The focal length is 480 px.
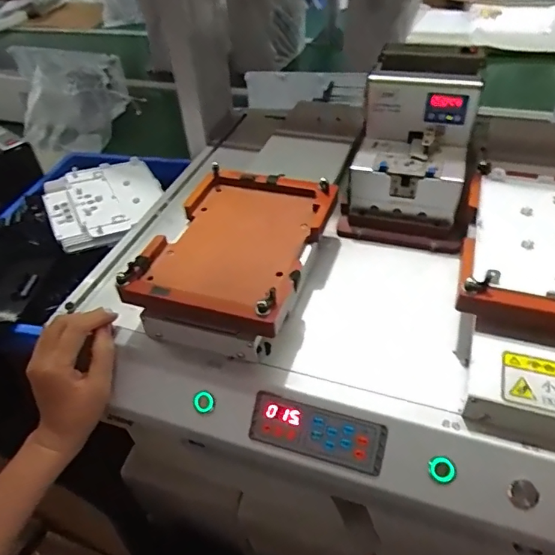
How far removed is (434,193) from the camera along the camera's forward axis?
538 mm

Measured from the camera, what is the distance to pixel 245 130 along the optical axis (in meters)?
0.85

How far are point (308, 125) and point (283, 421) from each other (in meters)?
0.49

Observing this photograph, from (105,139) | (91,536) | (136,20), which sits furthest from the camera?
(136,20)

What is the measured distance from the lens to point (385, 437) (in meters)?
0.40

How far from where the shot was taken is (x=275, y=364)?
0.45 meters

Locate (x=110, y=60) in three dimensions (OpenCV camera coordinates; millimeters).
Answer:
(-453, -591, 1308)

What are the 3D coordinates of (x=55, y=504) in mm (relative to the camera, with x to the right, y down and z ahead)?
(-323, 330, 700)

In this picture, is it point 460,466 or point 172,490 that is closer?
point 460,466

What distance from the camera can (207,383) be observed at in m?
0.45

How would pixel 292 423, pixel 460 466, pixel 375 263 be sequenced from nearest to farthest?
1. pixel 460 466
2. pixel 292 423
3. pixel 375 263

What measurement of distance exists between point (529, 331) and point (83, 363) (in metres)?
0.42

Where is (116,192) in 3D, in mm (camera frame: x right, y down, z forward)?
(-256, -135, 766)

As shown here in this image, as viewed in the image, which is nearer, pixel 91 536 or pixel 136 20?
pixel 91 536

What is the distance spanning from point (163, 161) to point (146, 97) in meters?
0.57

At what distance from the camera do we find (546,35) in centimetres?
134.4

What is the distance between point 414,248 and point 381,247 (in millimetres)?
38

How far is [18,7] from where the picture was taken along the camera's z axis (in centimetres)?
194.5

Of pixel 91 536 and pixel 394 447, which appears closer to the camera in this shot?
pixel 394 447

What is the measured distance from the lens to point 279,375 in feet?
1.43

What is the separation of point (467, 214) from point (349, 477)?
0.967ft

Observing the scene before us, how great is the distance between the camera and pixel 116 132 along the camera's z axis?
1.31 meters

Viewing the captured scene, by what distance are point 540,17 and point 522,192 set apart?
1448mm
